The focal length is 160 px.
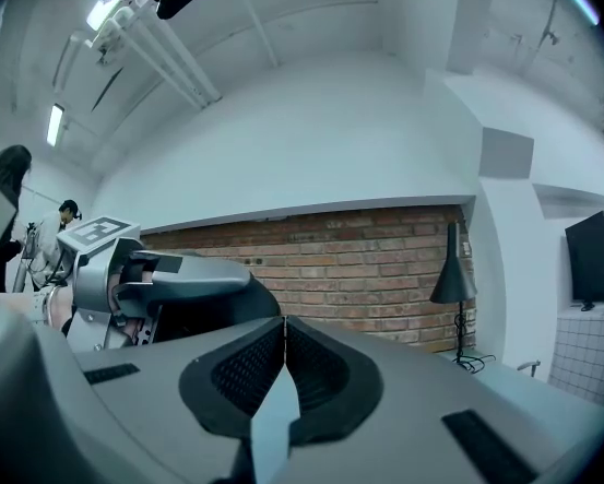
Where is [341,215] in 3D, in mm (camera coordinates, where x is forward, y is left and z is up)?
(806, -195, 129)

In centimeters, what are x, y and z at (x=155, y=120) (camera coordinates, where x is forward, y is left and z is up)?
(142.9, 196.4, 167.3)

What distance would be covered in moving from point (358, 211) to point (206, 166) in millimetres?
1005

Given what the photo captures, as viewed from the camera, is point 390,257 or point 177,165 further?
point 177,165

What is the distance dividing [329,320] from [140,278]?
732 mm

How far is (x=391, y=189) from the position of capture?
0.646 m

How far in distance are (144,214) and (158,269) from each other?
5.195 ft

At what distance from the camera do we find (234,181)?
855mm

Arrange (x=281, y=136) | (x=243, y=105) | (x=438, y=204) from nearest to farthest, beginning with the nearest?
(x=438, y=204), (x=281, y=136), (x=243, y=105)

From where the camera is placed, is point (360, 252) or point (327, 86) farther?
point (327, 86)

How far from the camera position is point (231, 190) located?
0.845 m

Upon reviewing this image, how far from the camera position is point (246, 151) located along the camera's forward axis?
2.933 feet

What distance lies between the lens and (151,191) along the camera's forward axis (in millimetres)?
1091

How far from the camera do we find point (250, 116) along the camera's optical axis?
0.988m

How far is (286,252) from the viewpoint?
82.5cm

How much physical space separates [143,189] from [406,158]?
208.0 cm

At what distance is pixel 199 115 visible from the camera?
121.7 cm

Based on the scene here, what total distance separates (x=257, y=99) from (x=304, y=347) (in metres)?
1.564

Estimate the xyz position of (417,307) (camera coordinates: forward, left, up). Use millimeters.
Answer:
(625, -508, -284)

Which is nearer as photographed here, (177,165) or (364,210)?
(364,210)

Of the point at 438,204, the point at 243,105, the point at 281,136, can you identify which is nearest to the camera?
the point at 438,204

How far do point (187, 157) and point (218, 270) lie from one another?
1438 millimetres

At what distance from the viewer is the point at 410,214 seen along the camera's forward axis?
0.726 meters
